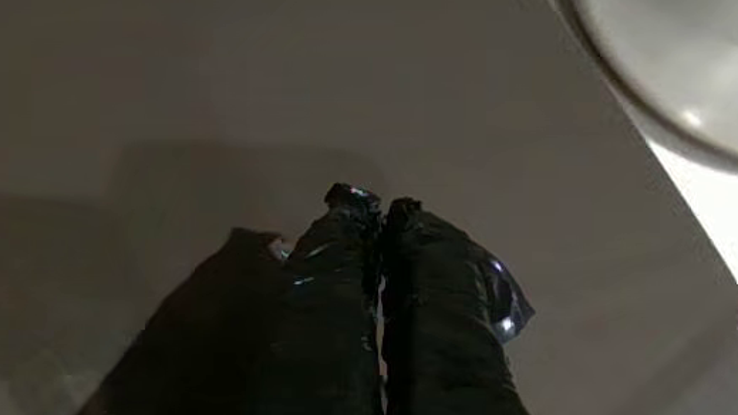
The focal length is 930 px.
Query: For this image, determine the depth of the spot at pixel (179, 316).
Result: 15.5 centimeters
Query: Guess how far the spot at pixel (78, 270) is from the lens.
Result: 15.4 centimeters
Query: Along the viewing direction, how far away is the spot at pixel (135, 198)?
Result: 16.2 centimeters
